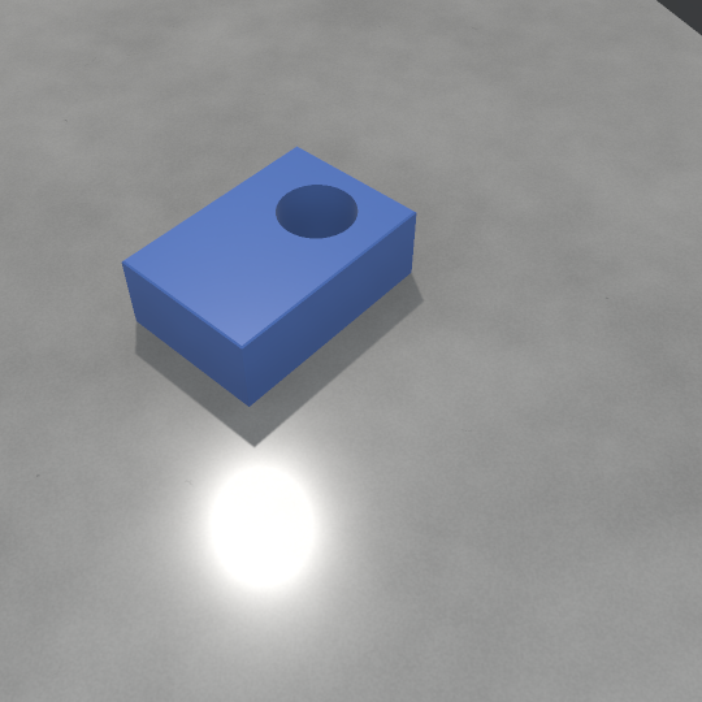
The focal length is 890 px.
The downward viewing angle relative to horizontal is 49°.
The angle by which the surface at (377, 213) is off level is 0°.
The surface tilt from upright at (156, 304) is 0°.
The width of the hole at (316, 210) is 0.9 inches.
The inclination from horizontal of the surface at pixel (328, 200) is 90°.
